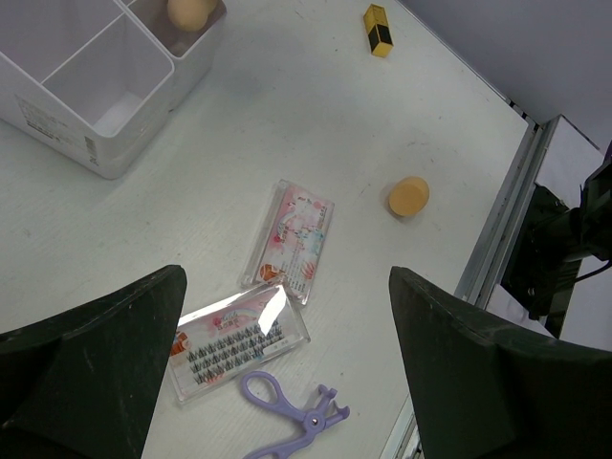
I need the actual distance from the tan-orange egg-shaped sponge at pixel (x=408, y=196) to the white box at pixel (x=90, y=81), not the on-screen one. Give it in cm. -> 32.3
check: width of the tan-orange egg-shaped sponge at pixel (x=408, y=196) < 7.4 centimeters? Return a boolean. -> True
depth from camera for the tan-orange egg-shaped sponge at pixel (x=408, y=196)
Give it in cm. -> 41.7
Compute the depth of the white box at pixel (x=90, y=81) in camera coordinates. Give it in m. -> 0.295
